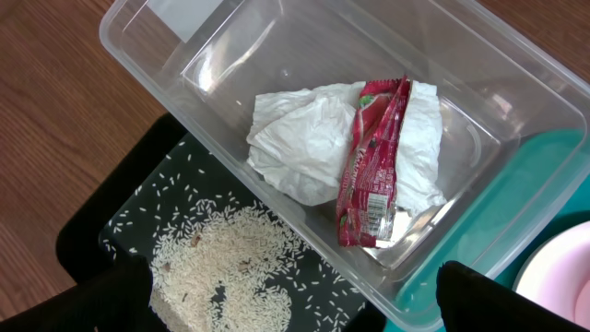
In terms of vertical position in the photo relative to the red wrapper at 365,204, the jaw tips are further down.
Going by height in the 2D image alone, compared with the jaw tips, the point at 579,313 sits lower.
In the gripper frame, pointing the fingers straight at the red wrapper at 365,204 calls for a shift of 5.6 centimeters right and 6.0 centimeters down.
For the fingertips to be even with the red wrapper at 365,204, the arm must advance 13.1 centimeters.
